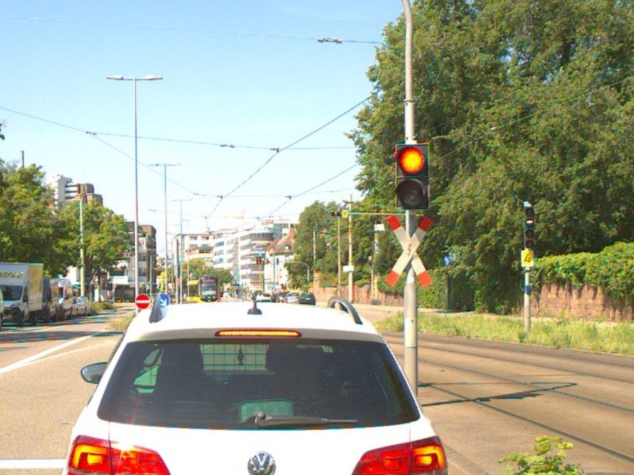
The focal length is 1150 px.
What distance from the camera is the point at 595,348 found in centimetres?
2493

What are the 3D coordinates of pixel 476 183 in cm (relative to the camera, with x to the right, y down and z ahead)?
(752, -244, 5499)

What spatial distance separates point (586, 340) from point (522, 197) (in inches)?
1072

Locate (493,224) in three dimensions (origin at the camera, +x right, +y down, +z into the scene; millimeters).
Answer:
(8015, -549, 53073)

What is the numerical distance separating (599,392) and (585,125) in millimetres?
37848

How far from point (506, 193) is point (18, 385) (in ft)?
122

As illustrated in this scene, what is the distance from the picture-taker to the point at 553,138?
54584 mm

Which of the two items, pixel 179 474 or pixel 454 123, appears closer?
pixel 179 474

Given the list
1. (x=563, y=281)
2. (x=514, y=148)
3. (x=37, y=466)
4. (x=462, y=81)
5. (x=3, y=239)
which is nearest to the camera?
(x=37, y=466)

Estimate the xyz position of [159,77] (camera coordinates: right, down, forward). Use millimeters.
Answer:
(-6696, -6479, 48700)

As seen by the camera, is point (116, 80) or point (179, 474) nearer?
point (179, 474)

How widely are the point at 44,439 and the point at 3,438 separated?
1.42 ft

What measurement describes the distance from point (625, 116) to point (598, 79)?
4.95 meters

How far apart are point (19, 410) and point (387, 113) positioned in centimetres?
4546

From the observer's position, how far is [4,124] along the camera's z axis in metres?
55.9

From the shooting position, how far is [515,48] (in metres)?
55.0

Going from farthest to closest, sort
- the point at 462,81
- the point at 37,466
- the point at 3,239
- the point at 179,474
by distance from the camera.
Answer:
the point at 3,239 → the point at 462,81 → the point at 37,466 → the point at 179,474

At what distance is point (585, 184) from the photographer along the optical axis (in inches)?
2035

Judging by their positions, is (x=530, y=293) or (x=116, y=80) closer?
(x=116, y=80)

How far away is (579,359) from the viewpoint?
22640 millimetres

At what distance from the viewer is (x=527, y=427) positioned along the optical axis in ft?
37.9

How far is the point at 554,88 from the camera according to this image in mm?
52408

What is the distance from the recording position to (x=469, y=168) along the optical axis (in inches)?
2229
